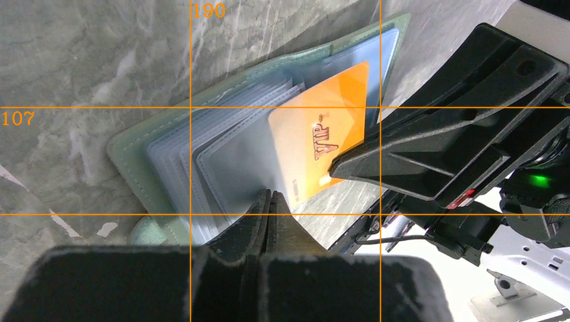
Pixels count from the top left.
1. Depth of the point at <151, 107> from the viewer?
9.9 centimeters
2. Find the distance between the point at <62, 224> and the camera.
9.9 centimeters
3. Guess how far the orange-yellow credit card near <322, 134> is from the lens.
15.4 centimeters
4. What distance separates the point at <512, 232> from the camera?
38.3 centimeters
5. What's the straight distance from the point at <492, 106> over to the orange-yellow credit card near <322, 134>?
9.1 centimeters
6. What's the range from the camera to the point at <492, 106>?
15.2 centimeters
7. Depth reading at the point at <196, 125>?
10.9 centimeters
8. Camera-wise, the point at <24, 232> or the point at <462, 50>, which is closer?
the point at <24, 232>
